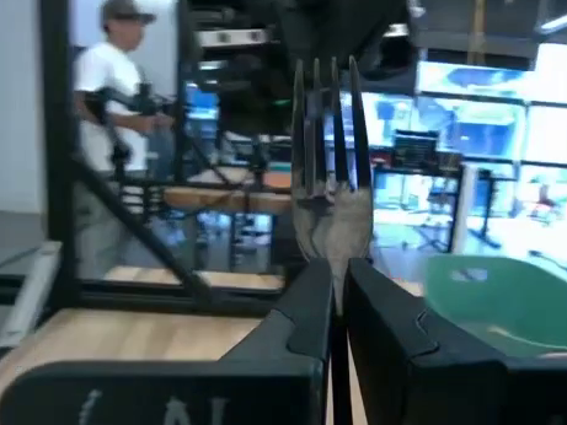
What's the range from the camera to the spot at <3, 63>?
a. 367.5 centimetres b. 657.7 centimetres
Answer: a. 367.5 centimetres
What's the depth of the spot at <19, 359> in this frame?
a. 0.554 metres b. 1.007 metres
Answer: a. 0.554 metres
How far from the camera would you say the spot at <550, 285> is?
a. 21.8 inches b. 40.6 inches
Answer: a. 21.8 inches
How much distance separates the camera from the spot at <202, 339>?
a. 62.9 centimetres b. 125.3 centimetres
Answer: a. 62.9 centimetres
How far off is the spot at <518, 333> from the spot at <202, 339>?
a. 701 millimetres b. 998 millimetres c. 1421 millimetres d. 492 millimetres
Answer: d. 492 millimetres
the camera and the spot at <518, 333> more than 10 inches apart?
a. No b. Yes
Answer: b. Yes
